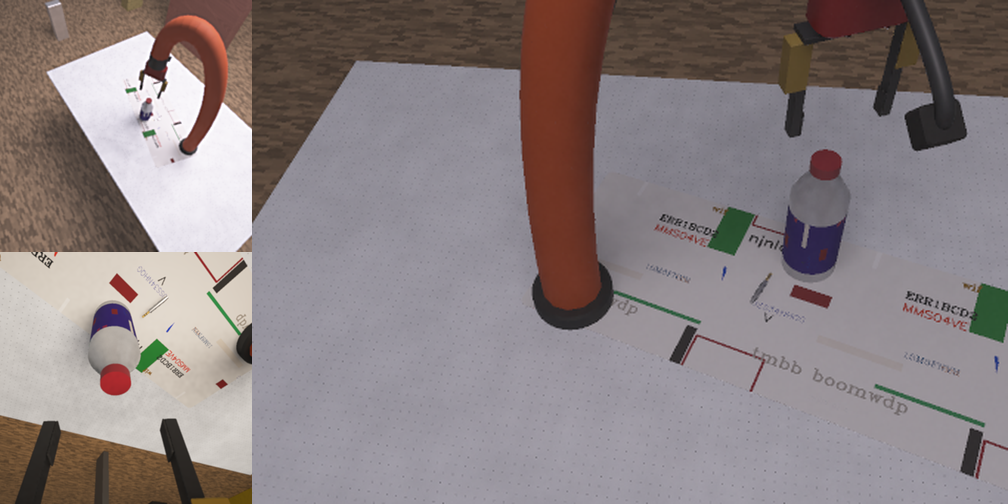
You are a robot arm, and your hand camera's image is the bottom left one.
From where this photo was taken, how far away is the point at (10, 378)? Round it. Don't use digits. Answer: Thirty-six centimetres
Please compare the plug seen at (156, 306) and the bottle seen at (113, 347) and say which is nearer to the camera. Answer: The bottle
Find the distance between the point at (125, 481) and the camera. Round it. Don't use digits. Answer: Two hundred sixteen centimetres
Where along the depth axis is the point at (39, 340), counting from the camera? Round it. Don't use digits. Answer: Thirty-two centimetres
Find the difference in distance from the camera, the point at (197, 439) versus the point at (229, 323). Round it. Don't use digits. Answer: Twenty-one centimetres
How far does the camera sit from the point at (46, 488)? Round it. Don't use digits. Answer: Two hundred fourteen centimetres
The point at (10, 378) from the point at (197, 439), distance? Round it. Don't use digits. Answer: Forty-nine centimetres
